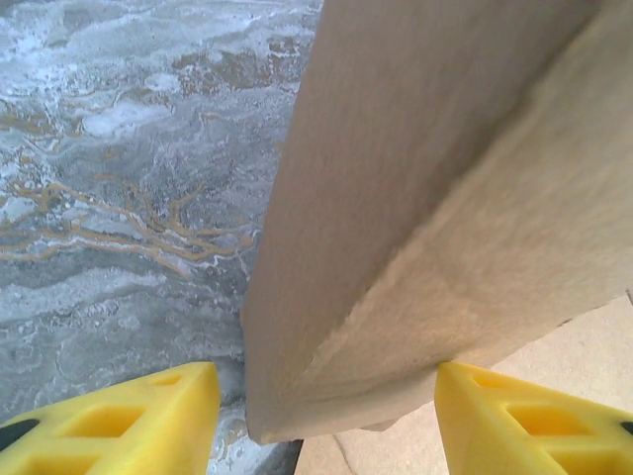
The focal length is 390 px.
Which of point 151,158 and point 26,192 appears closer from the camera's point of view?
point 26,192

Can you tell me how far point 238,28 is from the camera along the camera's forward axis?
0.24m

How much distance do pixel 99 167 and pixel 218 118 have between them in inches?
2.56

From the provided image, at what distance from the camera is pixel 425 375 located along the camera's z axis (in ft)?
0.35

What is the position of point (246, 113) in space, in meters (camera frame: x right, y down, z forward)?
(-0.041, -0.068, 0.212)

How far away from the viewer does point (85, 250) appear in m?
0.15

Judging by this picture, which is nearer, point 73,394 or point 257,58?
point 73,394

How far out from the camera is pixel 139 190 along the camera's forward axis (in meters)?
0.17

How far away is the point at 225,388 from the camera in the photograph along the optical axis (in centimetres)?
15.0

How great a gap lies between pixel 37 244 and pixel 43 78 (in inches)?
3.03

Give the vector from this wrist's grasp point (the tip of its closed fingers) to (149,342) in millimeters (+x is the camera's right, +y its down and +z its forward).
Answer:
(-65, 4, 51)

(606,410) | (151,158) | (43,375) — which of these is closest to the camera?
(606,410)

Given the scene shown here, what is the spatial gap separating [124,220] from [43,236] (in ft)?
0.09

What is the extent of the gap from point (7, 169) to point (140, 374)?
9.1cm

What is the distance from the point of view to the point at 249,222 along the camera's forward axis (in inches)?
7.31

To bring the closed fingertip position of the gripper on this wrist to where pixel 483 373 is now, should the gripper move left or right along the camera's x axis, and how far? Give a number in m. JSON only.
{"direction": "right", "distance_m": 0.033}

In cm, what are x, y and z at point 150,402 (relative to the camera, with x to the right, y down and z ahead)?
(-3.1, 3.0, 7.0)

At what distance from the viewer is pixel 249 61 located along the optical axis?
22.9 cm

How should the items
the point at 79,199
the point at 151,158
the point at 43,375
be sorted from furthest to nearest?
the point at 151,158, the point at 79,199, the point at 43,375

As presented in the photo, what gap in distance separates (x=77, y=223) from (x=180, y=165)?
0.167 ft

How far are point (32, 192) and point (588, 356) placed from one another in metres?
0.33

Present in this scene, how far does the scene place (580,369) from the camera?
25.2 centimetres

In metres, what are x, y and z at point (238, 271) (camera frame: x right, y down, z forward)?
(-0.037, 0.015, 0.173)

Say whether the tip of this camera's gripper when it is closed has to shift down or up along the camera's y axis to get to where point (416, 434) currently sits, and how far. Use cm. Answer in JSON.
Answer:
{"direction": "down", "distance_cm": 5.8}

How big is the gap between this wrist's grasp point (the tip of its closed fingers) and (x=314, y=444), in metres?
0.08

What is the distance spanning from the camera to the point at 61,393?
0.410 ft

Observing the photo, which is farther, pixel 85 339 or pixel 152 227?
pixel 152 227
